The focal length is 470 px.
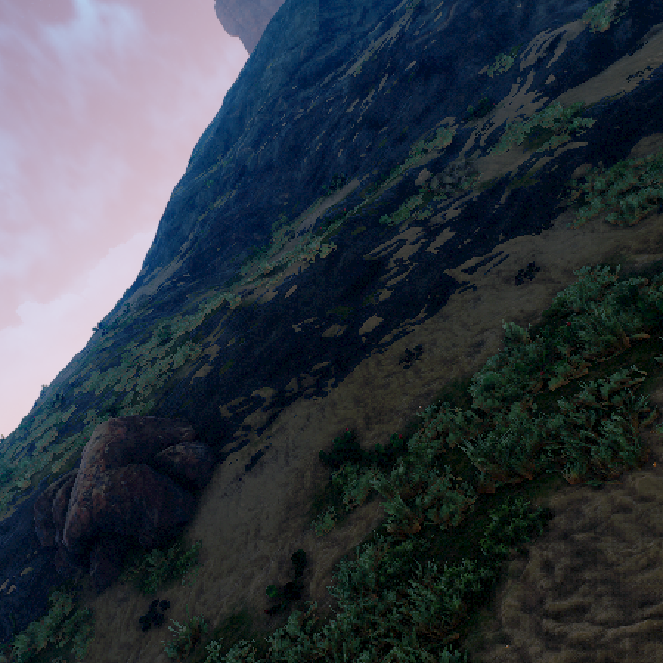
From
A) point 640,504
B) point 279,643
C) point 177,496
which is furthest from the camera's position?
point 177,496

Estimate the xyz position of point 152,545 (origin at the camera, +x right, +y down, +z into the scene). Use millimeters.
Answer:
(-3930, 4697, 9751)

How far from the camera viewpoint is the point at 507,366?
710cm

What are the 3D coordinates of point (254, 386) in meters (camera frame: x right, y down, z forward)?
(-2.09, 1.48, 12.39)

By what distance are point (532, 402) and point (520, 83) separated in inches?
568

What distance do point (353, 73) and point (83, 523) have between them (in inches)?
1024

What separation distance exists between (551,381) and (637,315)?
122 centimetres

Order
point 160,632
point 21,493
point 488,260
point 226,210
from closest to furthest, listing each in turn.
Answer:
point 160,632 → point 488,260 → point 21,493 → point 226,210

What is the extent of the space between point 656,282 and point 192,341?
44.1 ft

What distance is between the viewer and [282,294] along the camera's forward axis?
14626 millimetres

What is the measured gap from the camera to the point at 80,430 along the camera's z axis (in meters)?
16.8

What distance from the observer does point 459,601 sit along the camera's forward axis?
137 inches

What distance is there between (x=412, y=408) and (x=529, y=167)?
7.82 meters

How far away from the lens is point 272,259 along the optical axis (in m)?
20.9

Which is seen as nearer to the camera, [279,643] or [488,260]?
[279,643]

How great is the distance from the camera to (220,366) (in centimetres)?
1375

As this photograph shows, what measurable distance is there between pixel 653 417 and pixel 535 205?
8.47m

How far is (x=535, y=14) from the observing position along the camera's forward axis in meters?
18.8

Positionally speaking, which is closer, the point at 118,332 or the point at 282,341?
the point at 282,341

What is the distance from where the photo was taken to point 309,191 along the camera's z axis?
24.2m

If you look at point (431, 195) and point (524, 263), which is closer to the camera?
point (524, 263)

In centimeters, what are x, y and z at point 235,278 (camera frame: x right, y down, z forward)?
(-485, -258, 2328)

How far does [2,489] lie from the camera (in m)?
15.8
